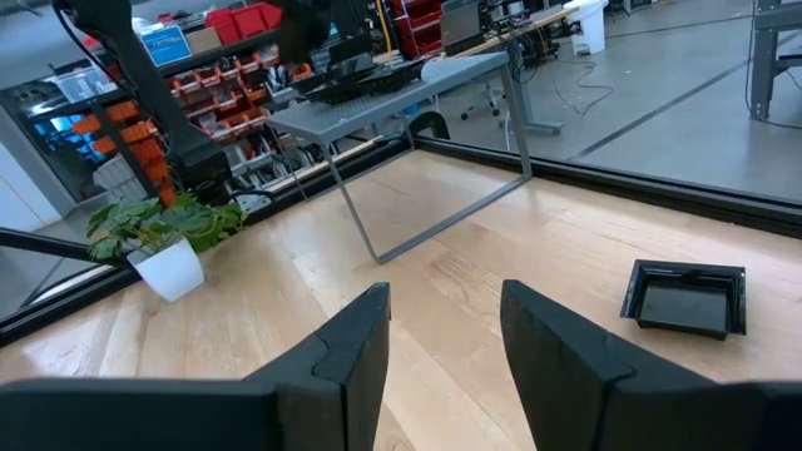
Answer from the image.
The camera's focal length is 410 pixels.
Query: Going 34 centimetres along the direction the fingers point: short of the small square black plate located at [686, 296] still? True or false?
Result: false
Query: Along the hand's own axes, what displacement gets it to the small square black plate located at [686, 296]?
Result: right 18 centimetres, down 8 centimetres and forward 14 centimetres
